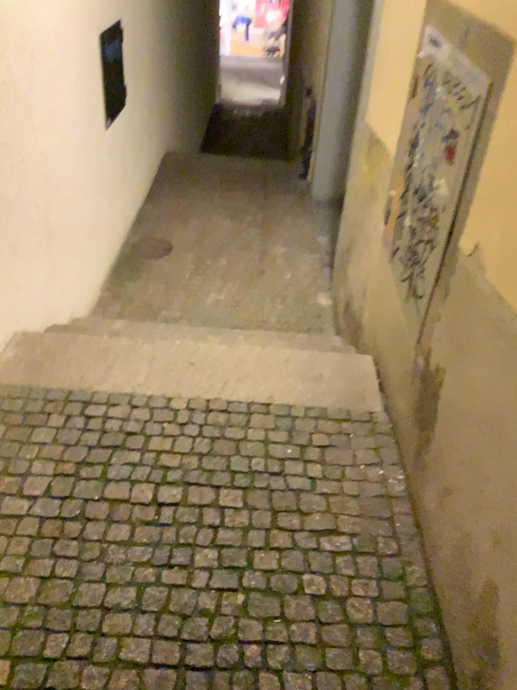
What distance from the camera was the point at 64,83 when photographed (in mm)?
2574

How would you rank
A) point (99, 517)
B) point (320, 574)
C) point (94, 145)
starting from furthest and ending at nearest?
point (94, 145) → point (99, 517) → point (320, 574)

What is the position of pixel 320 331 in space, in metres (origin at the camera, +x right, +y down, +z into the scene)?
(0.35, -0.03, 3.24)

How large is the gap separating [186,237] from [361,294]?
6.19 feet

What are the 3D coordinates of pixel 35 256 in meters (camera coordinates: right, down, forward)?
(-0.92, -0.34, 2.38)

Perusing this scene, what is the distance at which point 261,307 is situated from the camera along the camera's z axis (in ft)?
11.3

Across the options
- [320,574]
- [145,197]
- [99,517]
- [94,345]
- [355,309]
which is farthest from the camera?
[145,197]

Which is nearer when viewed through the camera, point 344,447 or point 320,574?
point 320,574

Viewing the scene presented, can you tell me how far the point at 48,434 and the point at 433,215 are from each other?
1.31 meters

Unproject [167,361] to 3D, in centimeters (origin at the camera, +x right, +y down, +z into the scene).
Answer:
(-34, 9, 216)

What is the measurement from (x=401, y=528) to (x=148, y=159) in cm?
393

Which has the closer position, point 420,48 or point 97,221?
point 420,48

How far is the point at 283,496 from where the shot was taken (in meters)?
1.63

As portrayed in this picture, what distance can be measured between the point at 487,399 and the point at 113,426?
3.82ft

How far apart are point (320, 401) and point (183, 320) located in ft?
4.71

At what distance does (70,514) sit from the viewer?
1518 millimetres

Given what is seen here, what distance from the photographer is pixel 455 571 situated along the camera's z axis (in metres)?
1.26

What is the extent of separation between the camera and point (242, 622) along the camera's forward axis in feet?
4.25

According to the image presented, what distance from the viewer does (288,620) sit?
1.31 meters

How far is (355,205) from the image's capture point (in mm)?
2895

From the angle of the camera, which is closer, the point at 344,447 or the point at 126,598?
the point at 126,598

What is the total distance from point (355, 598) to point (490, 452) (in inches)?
20.4

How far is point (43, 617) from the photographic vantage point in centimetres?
128
